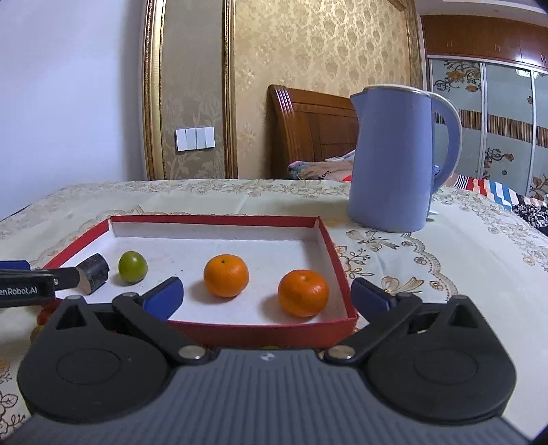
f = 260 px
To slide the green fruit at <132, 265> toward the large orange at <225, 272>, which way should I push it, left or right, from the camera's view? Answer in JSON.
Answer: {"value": "right"}
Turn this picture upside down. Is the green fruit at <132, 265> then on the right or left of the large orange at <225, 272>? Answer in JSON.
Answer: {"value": "right"}
